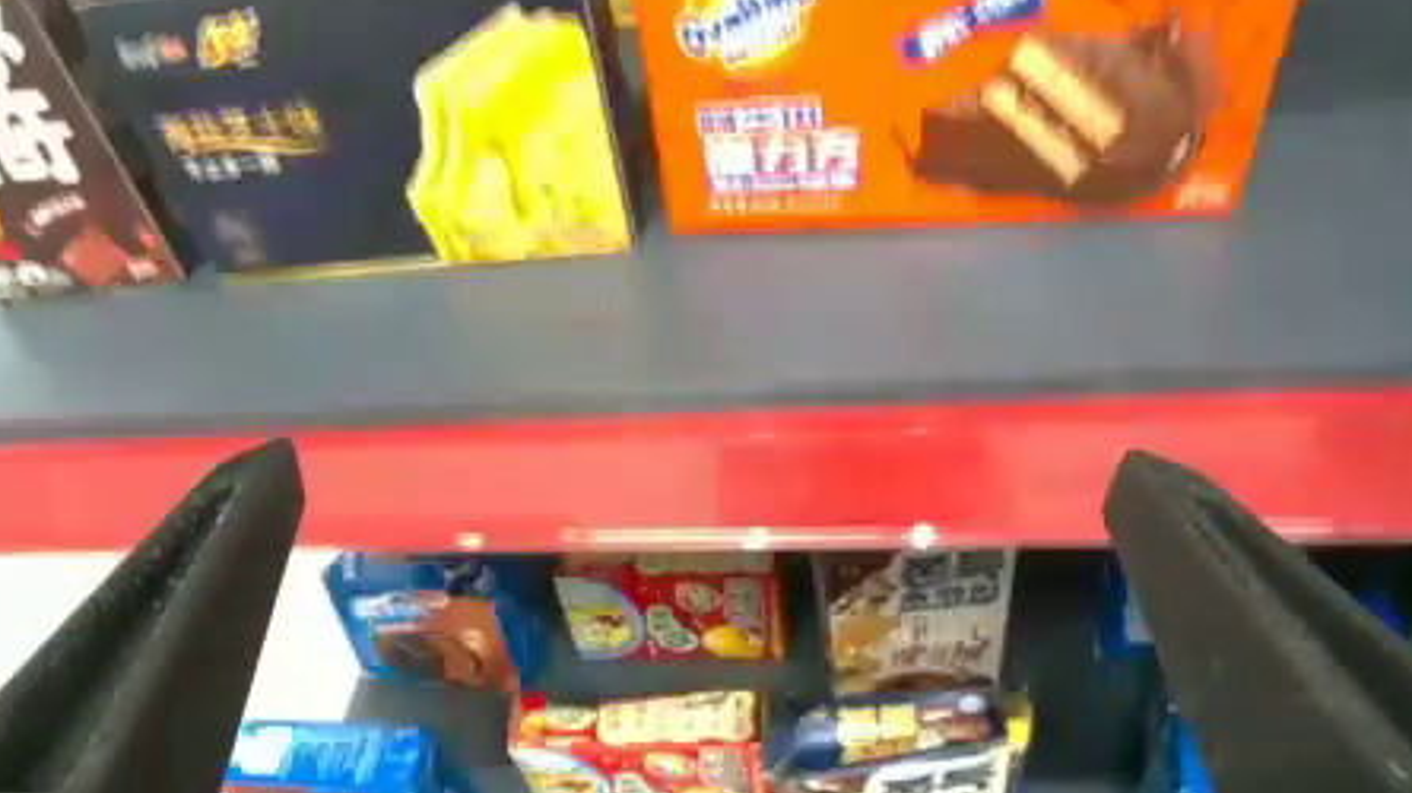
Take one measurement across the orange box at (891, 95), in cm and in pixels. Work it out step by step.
True span: about 17.2 cm
Edges: (648, 95), (1270, 95)
Apparent span = 1270 - 648 = 622 px
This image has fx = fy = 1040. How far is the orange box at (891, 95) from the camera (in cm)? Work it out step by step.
Distance = focal length * true span / apparent span = 1040 * 17.2 / 622 = 28.8 cm
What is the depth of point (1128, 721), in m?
0.63
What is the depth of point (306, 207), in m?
0.34
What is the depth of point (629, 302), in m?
0.32
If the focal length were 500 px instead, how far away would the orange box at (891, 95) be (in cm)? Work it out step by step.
Distance = focal length * true span / apparent span = 500 * 17.2 / 622 = 13.8 cm
